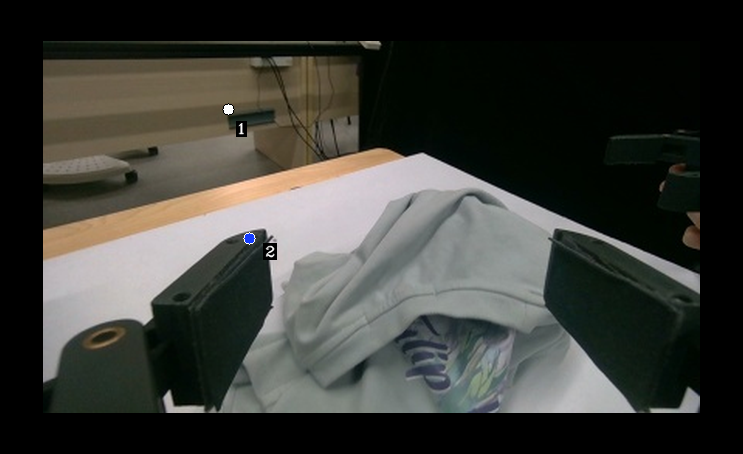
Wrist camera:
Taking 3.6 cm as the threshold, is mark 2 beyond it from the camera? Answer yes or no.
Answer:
yes
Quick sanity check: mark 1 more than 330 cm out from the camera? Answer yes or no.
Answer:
no
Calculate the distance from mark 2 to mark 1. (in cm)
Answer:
144.8 cm
